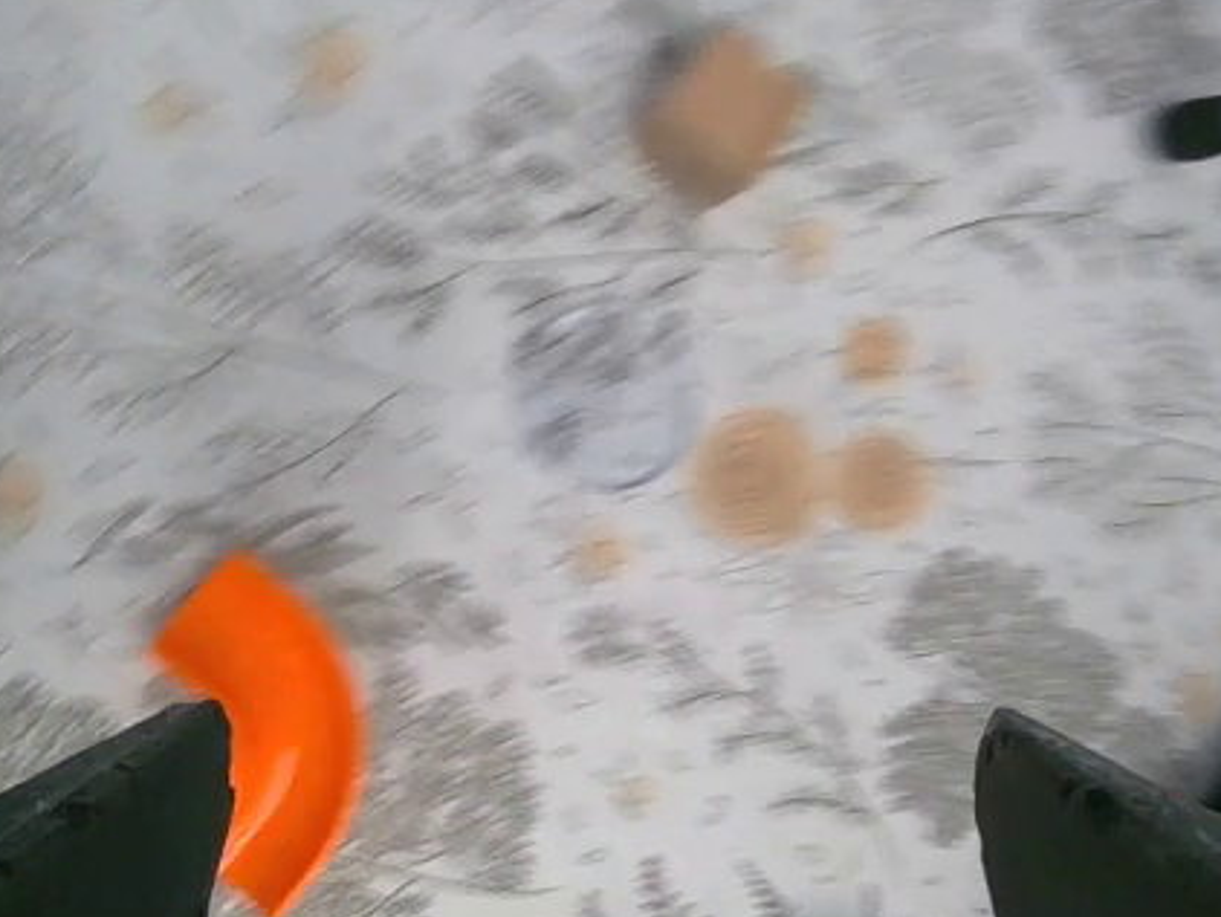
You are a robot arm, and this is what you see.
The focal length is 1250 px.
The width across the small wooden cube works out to 4.0cm.
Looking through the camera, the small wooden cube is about 31.7cm away.
